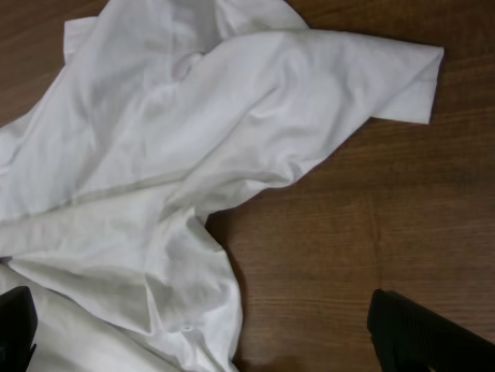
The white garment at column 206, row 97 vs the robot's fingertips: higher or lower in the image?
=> higher
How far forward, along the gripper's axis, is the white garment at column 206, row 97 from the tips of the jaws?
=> 177 millimetres
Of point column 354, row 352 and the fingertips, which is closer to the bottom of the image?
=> point column 354, row 352
